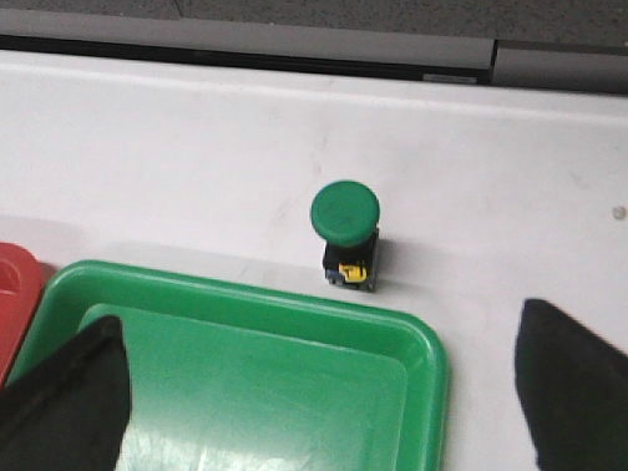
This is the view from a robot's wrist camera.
**Question:** Would you need to slide right to line up with the green button? Reply YES or NO.
**Answer:** YES

**Question:** Give the sideways, vertical and forward/back distances from the fingertips to the green tray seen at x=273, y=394.
**Answer:** left: 2.9 centimeters, down: 17.0 centimeters, forward: 19.8 centimeters

**Question:** How far should the end effector advance along its axis to be level with the green button?
**Answer:** about 20.8 centimeters

